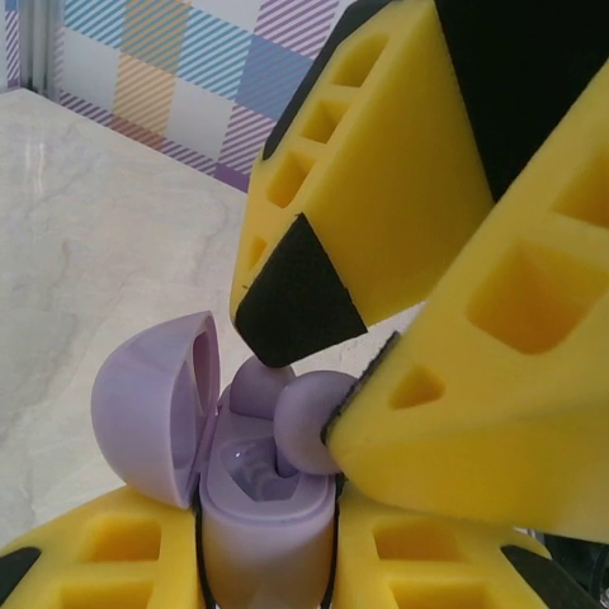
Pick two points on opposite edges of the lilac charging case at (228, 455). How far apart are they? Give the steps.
Physical size ≈ 4.7 cm
Edge pixels: (135, 336), (328, 583)
Apparent size = √((328 - 135)² + (583 - 336)²) = 313 px
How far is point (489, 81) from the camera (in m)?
0.09
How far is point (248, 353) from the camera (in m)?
0.43
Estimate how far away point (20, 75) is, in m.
0.71
